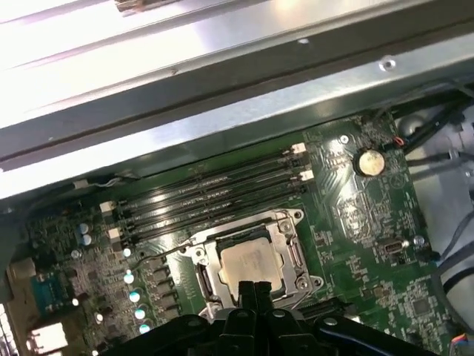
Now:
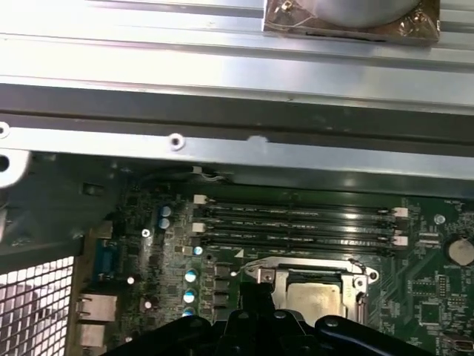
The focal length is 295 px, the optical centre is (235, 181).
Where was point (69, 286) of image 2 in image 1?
[9, 332]
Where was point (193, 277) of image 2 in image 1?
[131, 277]
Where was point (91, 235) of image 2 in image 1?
[17, 277]
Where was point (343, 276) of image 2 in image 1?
[267, 226]
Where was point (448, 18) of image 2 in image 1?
out of view
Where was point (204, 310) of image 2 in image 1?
[155, 302]
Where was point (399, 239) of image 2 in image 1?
[304, 175]
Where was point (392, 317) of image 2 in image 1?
[327, 245]
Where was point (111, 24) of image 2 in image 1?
out of view
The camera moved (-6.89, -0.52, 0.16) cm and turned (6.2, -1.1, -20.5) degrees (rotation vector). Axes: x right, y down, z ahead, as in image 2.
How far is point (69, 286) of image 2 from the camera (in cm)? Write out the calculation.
In image 1: (9, 332)
Lens distortion: small
Without the rotation = (9, 332) rotated by (-6.2, 1.1, 20.5) degrees = (-38, 278)
Disparity in x = -38 - 69 = -107 px
Pixels from centre = -38 - 235 = -273 px
Depth = (focal length * move right - pixels from centre * move ahead) / disparity = (295 * (-6.89) - (-273) * 0.16) / (-107) = (-2032.55 - (-43.68)) / (-107) = -1988.87 / (-107) = 18.6 cm
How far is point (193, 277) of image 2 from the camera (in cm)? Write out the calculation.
In image 1: (131, 277)
Lens distortion: small
Without the rotation = (131, 277) rotated by (-6.2, 1.1, 20.5) degrees = (100, 269)
Disparity in x = 100 - 193 = -93 px
Pixels from centre = 100 - 235 = -135 px
Depth = (focal length * move right - pixels from centre * move ahead) / disparity = (295 * (-6.89) - (-135) * 0.16) / (-93) = (-2032.55 - (-21.6)) / (-93) = -2010.95 / (-93) = 21.6 cm
